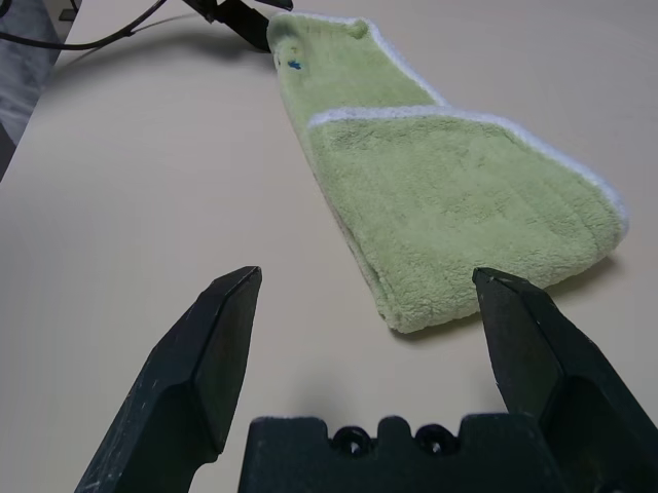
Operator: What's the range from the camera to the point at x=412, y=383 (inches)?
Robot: approx. 6.5 in
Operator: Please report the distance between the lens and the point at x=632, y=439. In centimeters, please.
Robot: approx. 6.3 cm
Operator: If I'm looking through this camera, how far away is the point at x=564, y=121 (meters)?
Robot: approx. 0.303 m
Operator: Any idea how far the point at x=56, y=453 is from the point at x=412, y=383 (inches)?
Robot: approx. 5.4 in
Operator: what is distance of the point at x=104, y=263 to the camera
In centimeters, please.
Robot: approx. 20.8 cm
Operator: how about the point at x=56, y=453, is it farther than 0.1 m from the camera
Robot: yes
